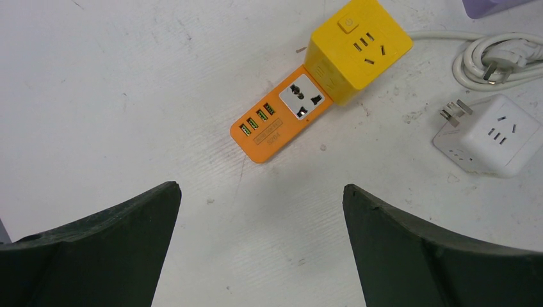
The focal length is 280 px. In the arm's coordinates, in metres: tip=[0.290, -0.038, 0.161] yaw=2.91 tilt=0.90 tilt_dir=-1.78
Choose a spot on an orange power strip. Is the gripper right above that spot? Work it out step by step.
Orange power strip: at (275, 122)
Spot straight below the gripper: (270, 174)
Gap right in the picture ~ 0.006 m
Gap up in the picture ~ 0.053 m
Picture right, in the arm's axes = (cos(yaw), sin(yaw)) = (cos(2.91), sin(2.91)) = (-0.973, 0.230)
Picture up, in the arm's axes = (-sin(yaw), cos(yaw)) = (-0.230, -0.973)
Move = gap right * picture right + gap up * picture up = 0.006 * (-0.973, 0.230) + 0.053 * (-0.230, -0.973) = (-0.018, -0.050) m
New position = tip + move = (0.290, -0.038) + (-0.018, -0.050) = (0.272, -0.088) m
Length of the move = sqrt((-0.018)**2 + (-0.050)**2) = 0.053 m
Lined up (within 0.02 m)? 0.053 >= 0.02, so no
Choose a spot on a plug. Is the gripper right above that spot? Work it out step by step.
Plug: at (493, 61)
Spot straight below the gripper: (270, 174)
Gap right in the picture ~ 0.221 m
Gap up in the picture ~ 0.116 m
Picture right, in the arm's axes = (cos(yaw), sin(yaw)) = (cos(2.91), sin(2.91)) = (-0.973, 0.230)
Picture up, in the arm's axes = (-sin(yaw), cos(yaw)) = (-0.230, -0.973)
Move = gap right * picture right + gap up * picture up = 0.221 * (-0.973, 0.230) + 0.116 * (-0.230, -0.973) = (-0.242, -0.062) m
New position = tip + move = (0.290, -0.038) + (-0.242, -0.062) = (0.048, -0.100) m
Length of the move = sqrt((-0.242)**2 + (-0.062)**2) = 0.250 m
Lined up (within 0.02 m)? 0.250 >= 0.02, so no
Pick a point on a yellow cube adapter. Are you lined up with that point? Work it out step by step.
Yellow cube adapter: at (358, 48)
Spot straight below the gripper: (270, 174)
Gap right in the picture ~ 0.070 m
Gap up in the picture ~ 0.102 m
Picture right, in the arm's axes = (cos(yaw), sin(yaw)) = (cos(2.91), sin(2.91)) = (-0.973, 0.230)
Picture up, in the arm's axes = (-sin(yaw), cos(yaw)) = (-0.230, -0.973)
Move = gap right * picture right + gap up * picture up = 0.070 * (-0.973, 0.230) + 0.102 * (-0.230, -0.973) = (-0.092, -0.083) m
New position = tip + move = (0.290, -0.038) + (-0.092, -0.083) = (0.198, -0.121) m
Length of the move = sqrt((-0.092)**2 + (-0.083)**2) = 0.124 m
Lined up (within 0.02 m)? 0.124 >= 0.02, so no
